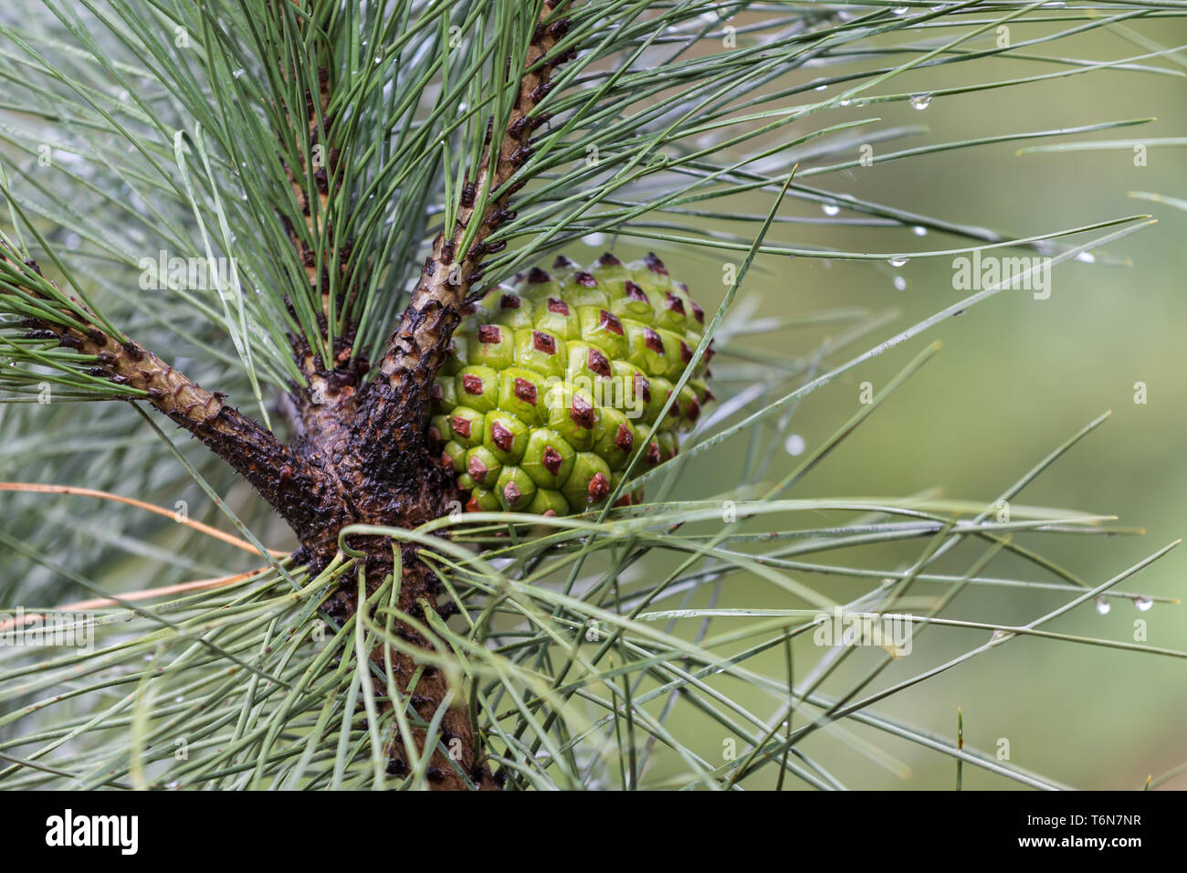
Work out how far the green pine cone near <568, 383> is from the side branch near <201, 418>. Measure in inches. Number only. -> 3.7
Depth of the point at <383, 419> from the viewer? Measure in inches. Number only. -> 12.7
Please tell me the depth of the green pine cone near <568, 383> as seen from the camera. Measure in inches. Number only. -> 12.7
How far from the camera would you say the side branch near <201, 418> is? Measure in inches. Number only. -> 12.5
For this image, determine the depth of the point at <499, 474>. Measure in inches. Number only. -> 12.8
